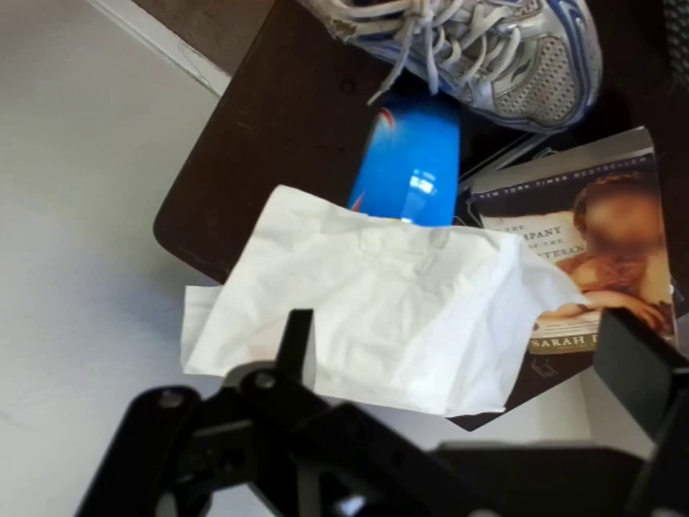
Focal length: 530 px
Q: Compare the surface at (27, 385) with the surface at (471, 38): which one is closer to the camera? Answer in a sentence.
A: The nearer to the camera, of the surface at (27, 385) and the surface at (471, 38), is the surface at (471, 38).
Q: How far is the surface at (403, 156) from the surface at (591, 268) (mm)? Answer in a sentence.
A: The distance from the surface at (403, 156) to the surface at (591, 268) is 204 mm.
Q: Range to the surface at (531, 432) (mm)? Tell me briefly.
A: The depth of the surface at (531, 432) is 1242 mm.
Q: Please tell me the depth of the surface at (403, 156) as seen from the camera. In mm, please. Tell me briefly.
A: The surface at (403, 156) sits 352 mm from the camera.
